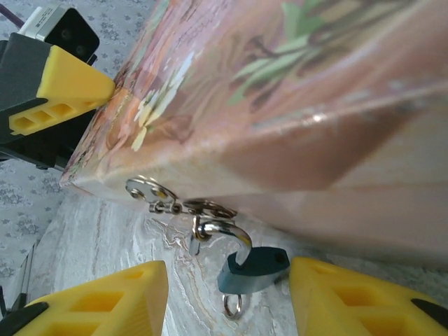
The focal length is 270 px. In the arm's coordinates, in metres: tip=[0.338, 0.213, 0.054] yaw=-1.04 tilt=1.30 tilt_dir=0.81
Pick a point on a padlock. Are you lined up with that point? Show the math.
Padlock: pixel (267, 262)
Where the gripper would land, going straight down: (256, 282)
Gap right in the picture: about 0.003 m
Gap up in the picture: about 0.009 m
Picture right, in the arm's axes = (cos(yaw), sin(yaw)) = (cos(-1.04), sin(-1.04)) = (0.506, -0.862)
Picture up, in the arm's axes = (-sin(yaw), cos(yaw)) = (0.862, 0.506)
Move = gap right * picture right + gap up * picture up = 0.003 * (0.506, -0.862) + 0.009 * (0.862, 0.506) = (0.009, 0.002) m
Target = tip + move = (0.338, 0.213) + (0.009, 0.002) = (0.347, 0.215) m
Distance to move = sqrt(0.009^2 + 0.002^2) = 0.009 m
Lined up (within 0.02 m)? 0.009 < 0.02, so yes
